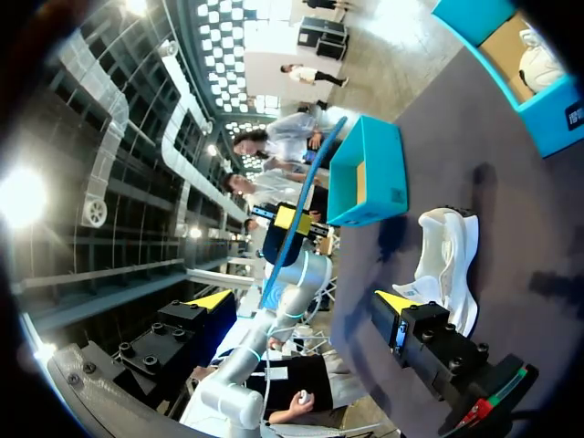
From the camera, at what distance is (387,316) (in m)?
0.091

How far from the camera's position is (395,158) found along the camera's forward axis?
508mm

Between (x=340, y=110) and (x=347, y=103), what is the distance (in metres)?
0.484

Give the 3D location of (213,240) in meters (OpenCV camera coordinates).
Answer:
(-3.764, 0.656, 7.233)

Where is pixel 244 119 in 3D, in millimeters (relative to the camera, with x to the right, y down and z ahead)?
(-2395, -4110, 6500)

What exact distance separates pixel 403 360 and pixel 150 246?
6.531 meters

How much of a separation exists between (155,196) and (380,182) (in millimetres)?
6180

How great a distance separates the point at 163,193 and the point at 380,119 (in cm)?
605.9

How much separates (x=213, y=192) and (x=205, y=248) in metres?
2.267

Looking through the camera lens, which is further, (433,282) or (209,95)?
(209,95)

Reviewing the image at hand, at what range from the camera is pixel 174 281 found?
205.38 inches

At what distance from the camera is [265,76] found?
4.507 m

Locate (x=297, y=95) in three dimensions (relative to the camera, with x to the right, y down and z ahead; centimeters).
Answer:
(-23.3, -426.6, 532.3)

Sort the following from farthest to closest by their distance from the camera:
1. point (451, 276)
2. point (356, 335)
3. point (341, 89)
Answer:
point (341, 89) > point (356, 335) > point (451, 276)

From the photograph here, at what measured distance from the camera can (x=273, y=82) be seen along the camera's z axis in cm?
478.9

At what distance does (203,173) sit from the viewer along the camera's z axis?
632.0 cm

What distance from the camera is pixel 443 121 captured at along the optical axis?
32.8 cm

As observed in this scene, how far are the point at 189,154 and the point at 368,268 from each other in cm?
683.8

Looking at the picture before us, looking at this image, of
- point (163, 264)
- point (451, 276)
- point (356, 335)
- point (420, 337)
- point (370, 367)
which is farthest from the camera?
point (163, 264)

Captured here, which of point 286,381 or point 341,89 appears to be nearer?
point 286,381

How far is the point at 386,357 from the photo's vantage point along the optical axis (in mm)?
447

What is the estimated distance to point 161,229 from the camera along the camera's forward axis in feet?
16.344

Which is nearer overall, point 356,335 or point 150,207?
point 356,335
